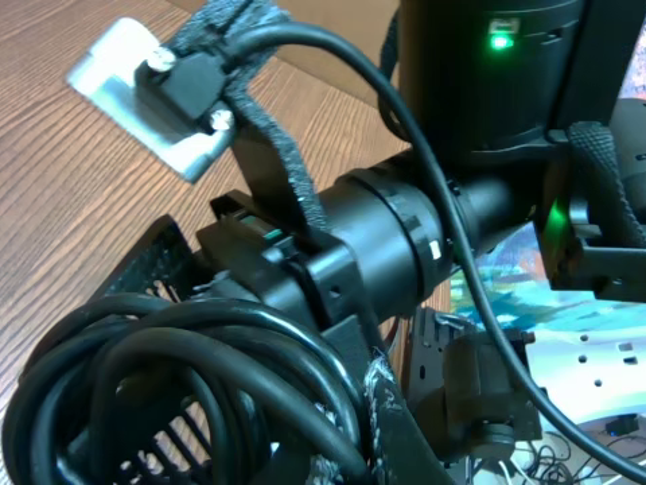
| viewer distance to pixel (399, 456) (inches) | 2.4 |
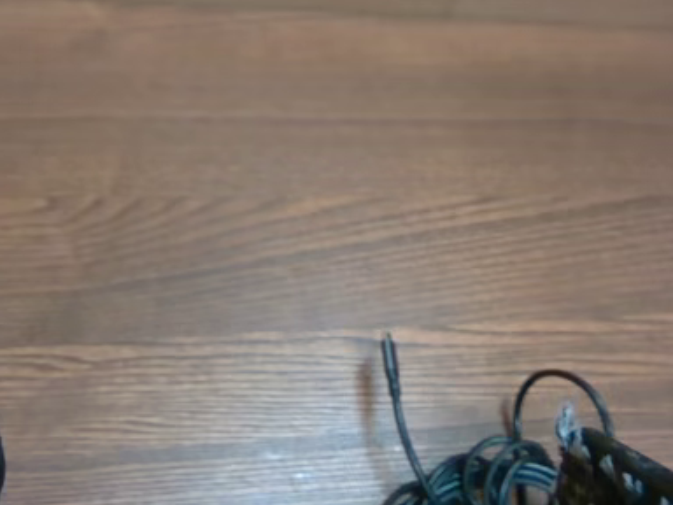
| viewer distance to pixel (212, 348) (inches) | 14.9 |
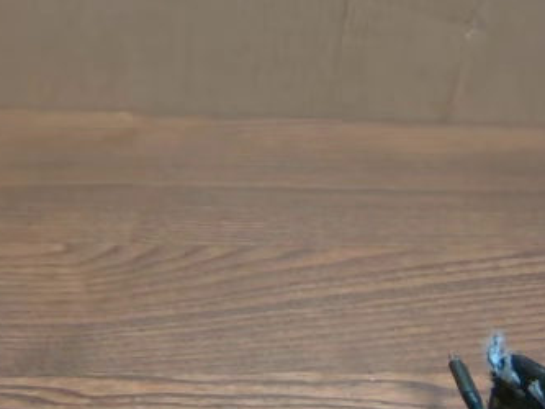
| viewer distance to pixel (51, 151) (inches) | 20.0 |
